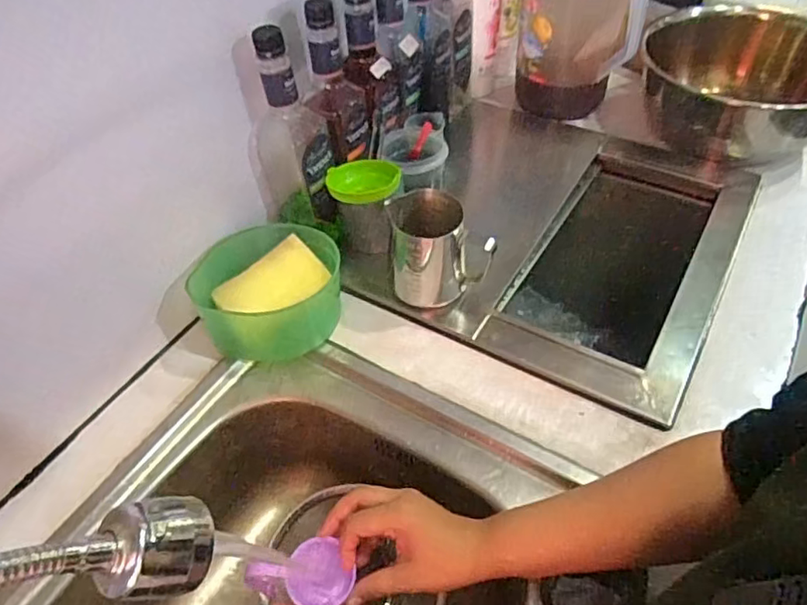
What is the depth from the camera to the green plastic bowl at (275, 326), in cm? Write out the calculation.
Edge pixels: (185, 289), (340, 289)
Real size across the line of sight ≈ 17.3 cm
Size in pixels = 340 - 185 = 155 px
Focal length ≈ 590 px
Distance from the camera = focal length · real size / size in pixels = 590 · 17.3 / 155 = 65.9 cm
